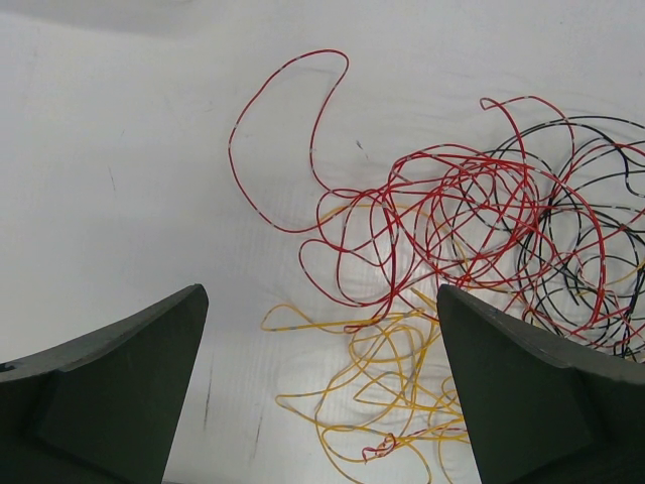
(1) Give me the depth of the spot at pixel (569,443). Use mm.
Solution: Approximately 68 mm.
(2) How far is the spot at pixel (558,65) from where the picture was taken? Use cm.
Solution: Looks like 29.4 cm.
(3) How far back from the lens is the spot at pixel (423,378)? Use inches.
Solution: I'd say 11.9 in.
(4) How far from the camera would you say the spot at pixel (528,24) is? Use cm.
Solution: Looks like 29.4 cm.
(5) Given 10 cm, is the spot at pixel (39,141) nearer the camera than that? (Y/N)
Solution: N
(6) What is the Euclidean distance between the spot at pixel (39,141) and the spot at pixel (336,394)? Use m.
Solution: Roughly 0.297 m.
